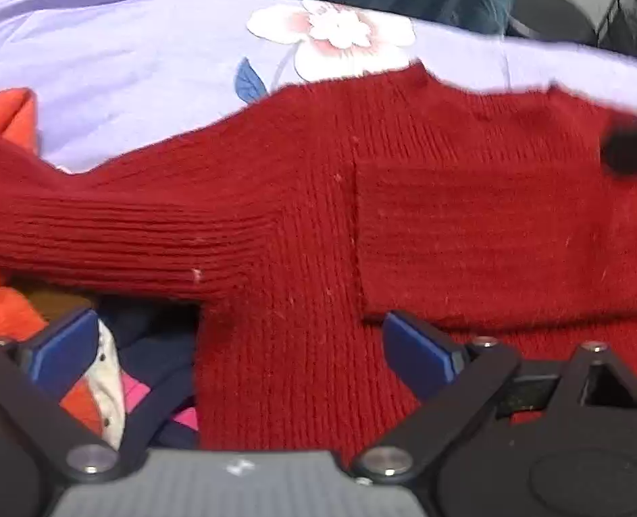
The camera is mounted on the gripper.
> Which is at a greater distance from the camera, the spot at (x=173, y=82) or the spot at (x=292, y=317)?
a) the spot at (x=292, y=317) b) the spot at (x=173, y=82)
b)
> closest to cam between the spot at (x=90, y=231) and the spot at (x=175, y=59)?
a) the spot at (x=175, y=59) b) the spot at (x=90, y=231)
b)
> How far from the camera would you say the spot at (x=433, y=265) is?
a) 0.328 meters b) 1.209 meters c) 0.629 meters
a)
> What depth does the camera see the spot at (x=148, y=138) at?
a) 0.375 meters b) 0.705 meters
a)
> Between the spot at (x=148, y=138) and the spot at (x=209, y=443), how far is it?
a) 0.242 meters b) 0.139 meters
a)
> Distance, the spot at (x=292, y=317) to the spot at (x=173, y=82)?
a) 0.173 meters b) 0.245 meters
b)
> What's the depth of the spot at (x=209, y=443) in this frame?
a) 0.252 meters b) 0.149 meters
a)
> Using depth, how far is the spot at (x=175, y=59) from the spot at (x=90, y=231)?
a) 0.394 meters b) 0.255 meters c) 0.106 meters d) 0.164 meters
b)
